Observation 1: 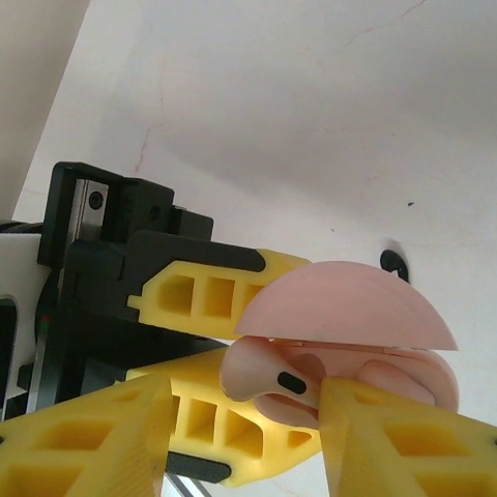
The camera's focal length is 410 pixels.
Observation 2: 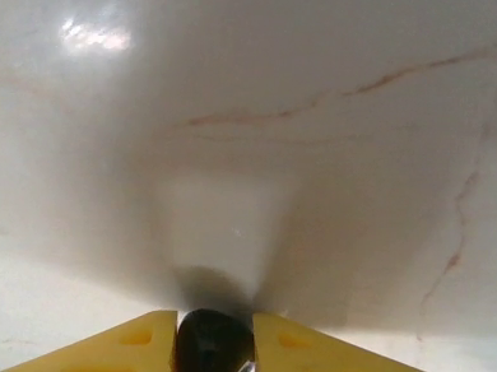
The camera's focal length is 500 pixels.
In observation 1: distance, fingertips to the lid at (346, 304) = 0.033 m
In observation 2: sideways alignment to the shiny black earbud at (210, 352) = left 0.001 m
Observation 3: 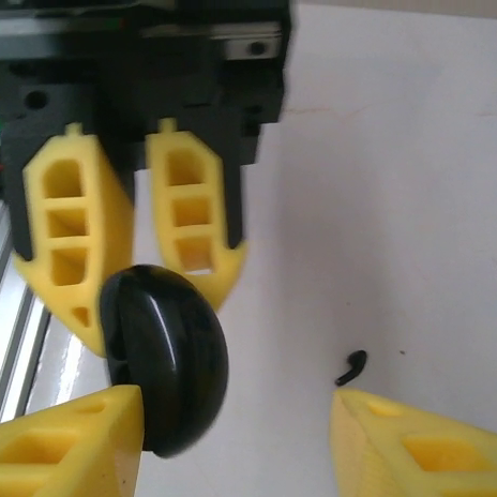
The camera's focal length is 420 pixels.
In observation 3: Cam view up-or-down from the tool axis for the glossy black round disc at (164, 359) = up
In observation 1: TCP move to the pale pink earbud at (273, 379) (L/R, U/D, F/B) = right 0.006 m, up 0.006 m and back 0.002 m
